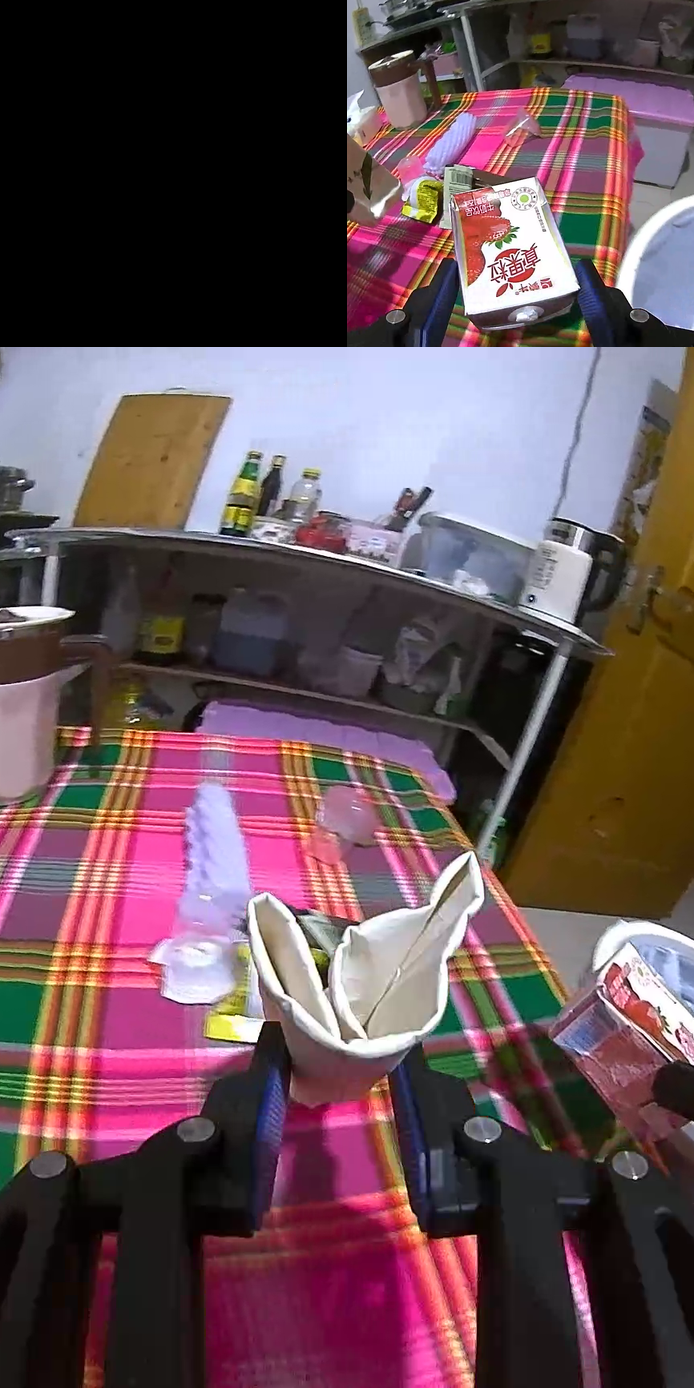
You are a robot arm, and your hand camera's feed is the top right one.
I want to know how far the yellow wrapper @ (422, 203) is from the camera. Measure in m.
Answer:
It's about 0.256 metres away.
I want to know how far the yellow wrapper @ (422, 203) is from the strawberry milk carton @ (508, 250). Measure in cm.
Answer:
Straight line: 16.6 centimetres.
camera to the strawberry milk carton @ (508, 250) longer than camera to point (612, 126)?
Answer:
No
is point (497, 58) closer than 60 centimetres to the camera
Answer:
No
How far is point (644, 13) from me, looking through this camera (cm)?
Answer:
It's about 96.5 centimetres away.
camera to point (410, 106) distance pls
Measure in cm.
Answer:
Approximately 44.2 centimetres.
